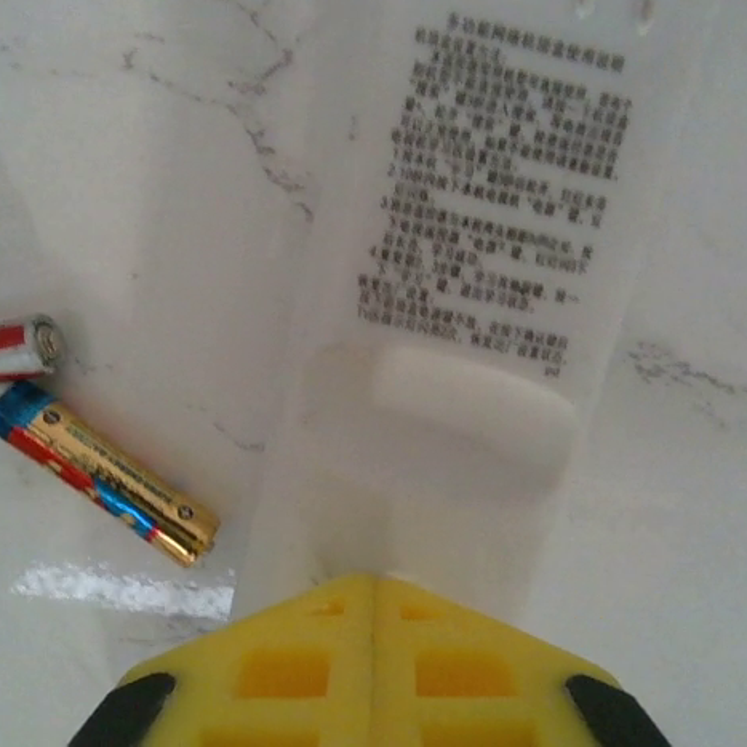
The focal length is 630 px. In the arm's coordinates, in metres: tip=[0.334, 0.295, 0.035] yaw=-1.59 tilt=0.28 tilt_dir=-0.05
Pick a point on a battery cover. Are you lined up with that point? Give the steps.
Battery cover: at (474, 399)
Spot straight below the gripper: (373, 567)
Gap right in the picture ~ 0.016 m
Gap up in the picture ~ 0.030 m
Picture right, in the arm's axes = (cos(yaw), sin(yaw)) = (cos(-1.59), sin(-1.59)) = (-0.019, -1.000)
Picture up, in the arm's axes = (-sin(yaw), cos(yaw)) = (1.000, -0.019)
Move = gap right * picture right + gap up * picture up = 0.016 * (-0.019, -1.000) + 0.030 * (1.000, -0.019) = (0.030, -0.017) m
Goal = tip + move = (0.334, 0.295) + (0.030, -0.017) = (0.364, 0.278) m
Length of the move = sqrt(0.030**2 + (-0.017)**2) = 0.034 m
Lined up (within 0.02 m)? 0.034 >= 0.02, so no
